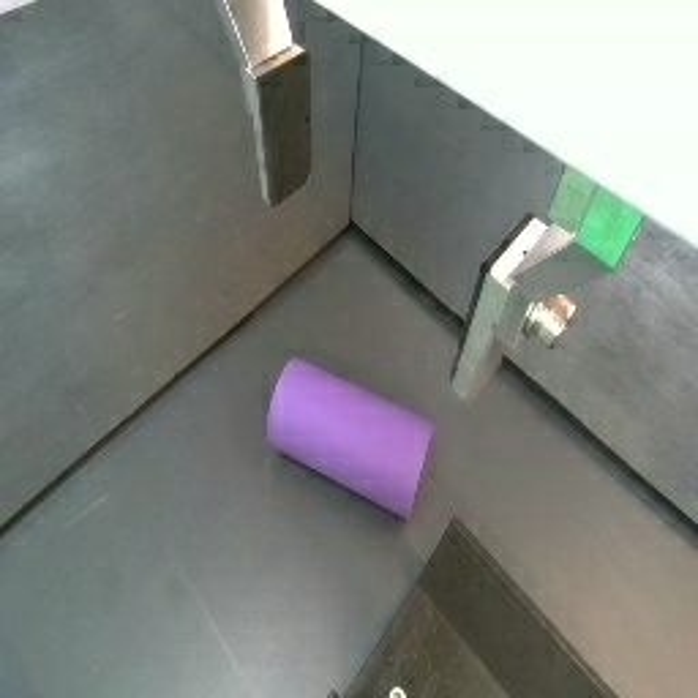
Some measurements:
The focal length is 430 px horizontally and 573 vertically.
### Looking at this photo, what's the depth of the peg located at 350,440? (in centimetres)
Roughly 26.4 centimetres.

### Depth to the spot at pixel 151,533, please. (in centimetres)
Roughly 28.3 centimetres.

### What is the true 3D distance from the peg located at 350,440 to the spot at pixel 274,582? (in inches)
Roughly 3.3 inches.

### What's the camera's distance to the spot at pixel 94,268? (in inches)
Roughly 11.7 inches.

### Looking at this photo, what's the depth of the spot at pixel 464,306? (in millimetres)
Roughly 351 millimetres.

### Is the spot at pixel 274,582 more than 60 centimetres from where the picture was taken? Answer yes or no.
No.

